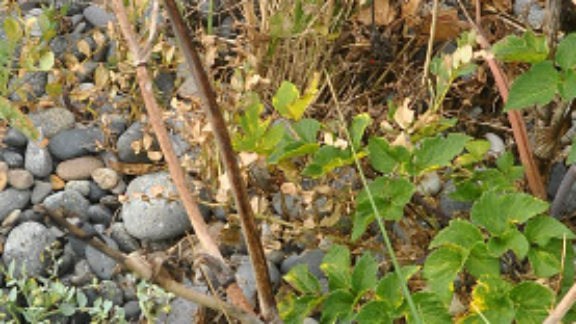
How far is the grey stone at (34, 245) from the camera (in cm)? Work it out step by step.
Endpoints: (29, 220), (29, 277)
True size ≈ 8.3 cm
Apparent size = 277 - 220 = 57 px
Focal length ≈ 1590 px
Distance from the camera = focal length * true size / apparent size = 1590 * 8.3 / 57 = 231.5 cm
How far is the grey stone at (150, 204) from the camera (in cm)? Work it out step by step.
Endpoints: (137, 176), (165, 244)
True size ≈ 11.1 cm
Apparent size = sqrt((165 - 137)^2 + (244 - 176)^2) = 74 px
Distance from the camera = focal length * true size / apparent size = 1590 * 11.1 / 74 = 238.5 cm
